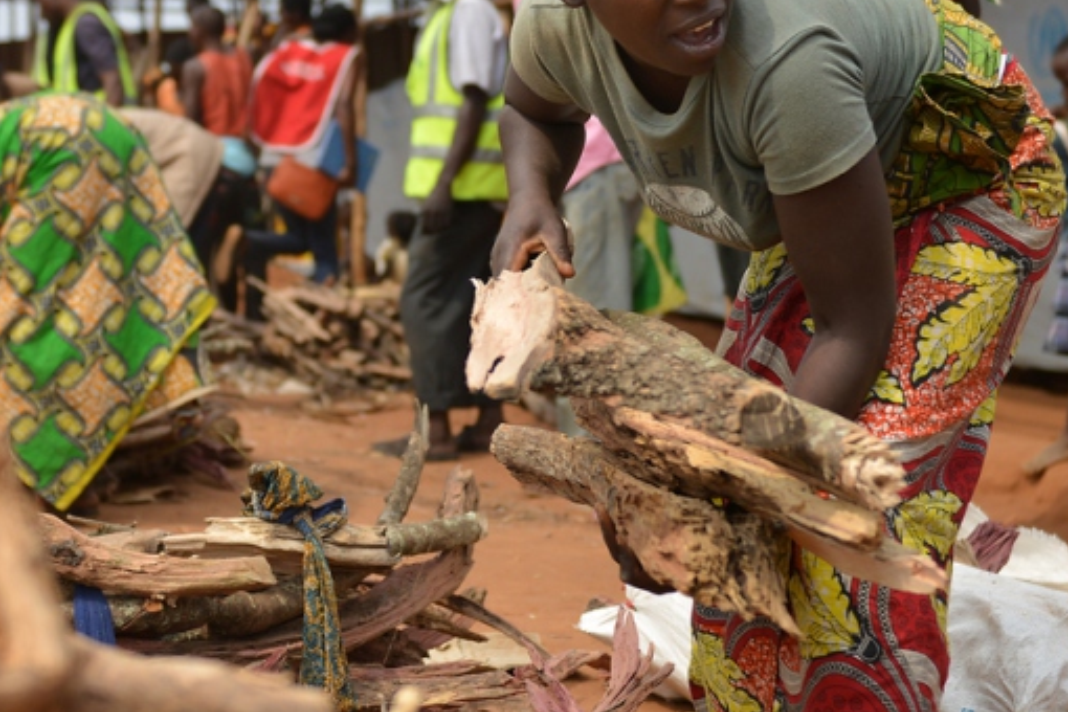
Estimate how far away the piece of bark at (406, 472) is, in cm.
328.1
